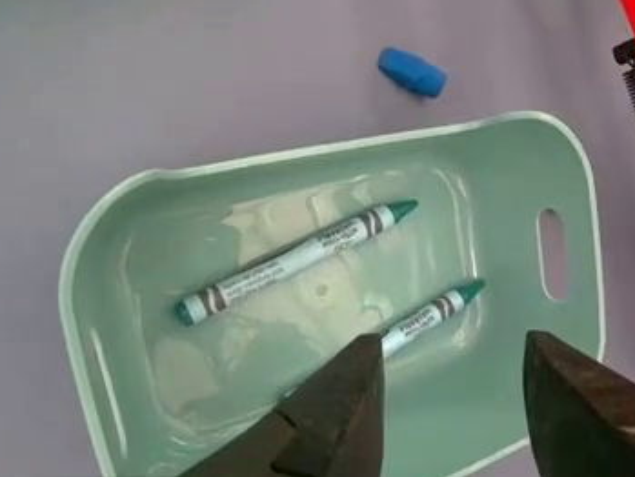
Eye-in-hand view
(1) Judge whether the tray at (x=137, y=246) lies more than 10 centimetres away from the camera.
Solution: Yes.
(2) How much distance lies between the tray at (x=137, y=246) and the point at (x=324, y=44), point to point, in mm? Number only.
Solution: 92
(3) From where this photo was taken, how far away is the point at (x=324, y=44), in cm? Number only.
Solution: 20.9
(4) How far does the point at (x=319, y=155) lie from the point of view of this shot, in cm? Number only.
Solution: 17.4
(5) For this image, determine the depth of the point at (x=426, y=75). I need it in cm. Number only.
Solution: 21.3
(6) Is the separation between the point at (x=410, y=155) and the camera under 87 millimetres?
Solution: No.
